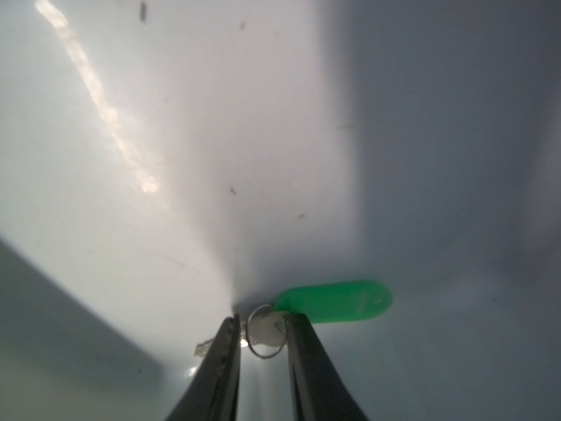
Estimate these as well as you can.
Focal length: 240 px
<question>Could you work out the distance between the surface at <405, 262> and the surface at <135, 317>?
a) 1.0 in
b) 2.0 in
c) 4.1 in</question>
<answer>c</answer>
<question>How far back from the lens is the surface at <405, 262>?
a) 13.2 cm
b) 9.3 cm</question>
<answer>b</answer>
